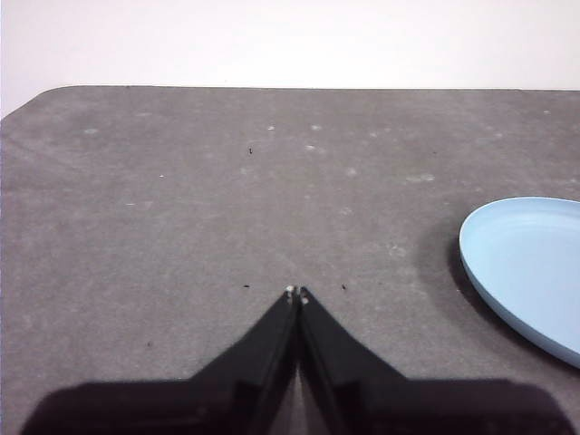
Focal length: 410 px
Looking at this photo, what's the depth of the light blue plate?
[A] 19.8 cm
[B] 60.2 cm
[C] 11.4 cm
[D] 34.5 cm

D

